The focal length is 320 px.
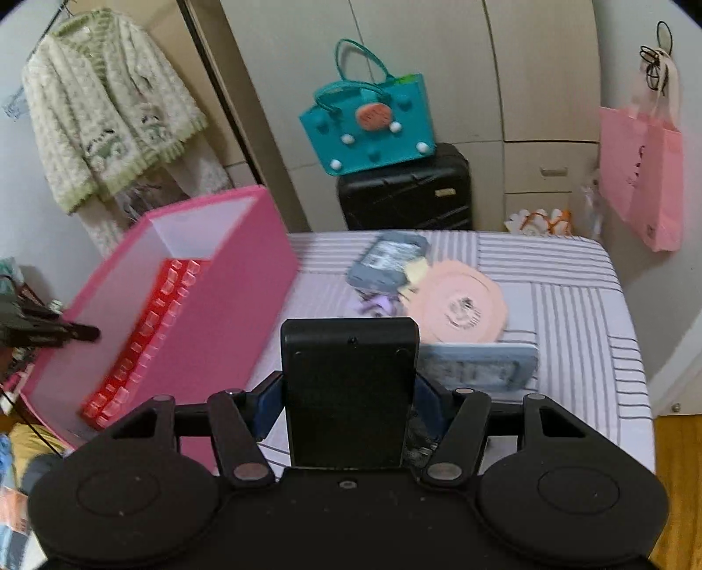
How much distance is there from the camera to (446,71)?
2.293 ft

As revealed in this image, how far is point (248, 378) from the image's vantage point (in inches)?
10.68

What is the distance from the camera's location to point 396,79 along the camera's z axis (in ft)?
2.394

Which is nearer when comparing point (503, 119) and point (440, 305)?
point (440, 305)

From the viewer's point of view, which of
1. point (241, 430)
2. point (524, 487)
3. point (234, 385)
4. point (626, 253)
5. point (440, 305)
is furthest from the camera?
point (626, 253)

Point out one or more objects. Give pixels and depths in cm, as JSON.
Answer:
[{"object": "round pink tin", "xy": [459, 305], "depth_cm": 22.7}, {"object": "striped bed", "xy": [571, 307], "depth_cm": 24.6}, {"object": "black box", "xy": [350, 390], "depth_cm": 12.6}, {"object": "pale blue case", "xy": [481, 366], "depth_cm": 19.1}, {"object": "grey case", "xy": [388, 261], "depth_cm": 32.4}, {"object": "pink box", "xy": [246, 281], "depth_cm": 26.3}]

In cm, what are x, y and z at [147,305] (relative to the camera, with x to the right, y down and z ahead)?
(-25.8, 0.2, 36.9)

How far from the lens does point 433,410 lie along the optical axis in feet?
0.332

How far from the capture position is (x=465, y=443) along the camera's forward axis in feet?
0.216

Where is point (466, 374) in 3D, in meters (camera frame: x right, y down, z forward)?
(0.077, 0.045, 0.199)

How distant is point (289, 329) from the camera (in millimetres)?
123

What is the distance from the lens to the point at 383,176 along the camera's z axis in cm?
77.9

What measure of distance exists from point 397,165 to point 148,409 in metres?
0.831

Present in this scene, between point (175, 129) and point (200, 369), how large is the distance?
1.021 metres

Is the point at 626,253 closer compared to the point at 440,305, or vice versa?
the point at 440,305

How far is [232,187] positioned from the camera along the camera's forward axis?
1223 mm

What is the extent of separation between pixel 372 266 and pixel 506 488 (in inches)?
11.06

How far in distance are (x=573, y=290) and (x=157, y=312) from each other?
46.1cm
